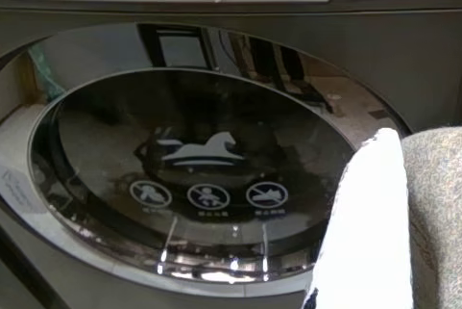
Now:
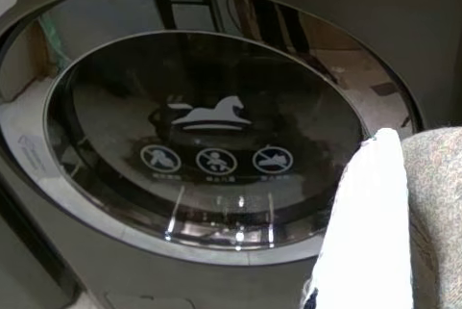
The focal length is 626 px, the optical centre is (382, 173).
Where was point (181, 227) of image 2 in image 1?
[173, 258]
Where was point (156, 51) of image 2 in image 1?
[144, 87]
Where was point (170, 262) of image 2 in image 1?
[162, 294]
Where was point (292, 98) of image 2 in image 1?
[290, 131]
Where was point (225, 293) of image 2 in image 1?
out of view
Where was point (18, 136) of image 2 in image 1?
[2, 172]
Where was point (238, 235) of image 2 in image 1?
[232, 266]
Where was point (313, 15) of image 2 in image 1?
[307, 54]
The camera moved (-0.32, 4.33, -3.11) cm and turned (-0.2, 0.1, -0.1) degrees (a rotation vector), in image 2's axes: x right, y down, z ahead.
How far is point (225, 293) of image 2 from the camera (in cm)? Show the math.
Same point in image 1: out of view, so can't triangulate
Estimated depth ≈ 113.1 cm
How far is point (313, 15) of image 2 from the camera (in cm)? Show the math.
Same point in image 1: (307, 54)
Lens distortion: small
Without the rotation = (307, 54) rotated by (0.2, -0.1, 0.1) degrees = (306, 52)
Disparity in y = 52 - 15 = 37 px
Pixels from centre = 52 - 173 = -121 px
Depth = (focal length · move down - pixels from centre · move ahead) / disparity = (626 · 4.33 - (-121) · (-3.11)) / 37 = (2710.58 - 376.31) / 37 = 2334.27 / 37 = 63.1 cm
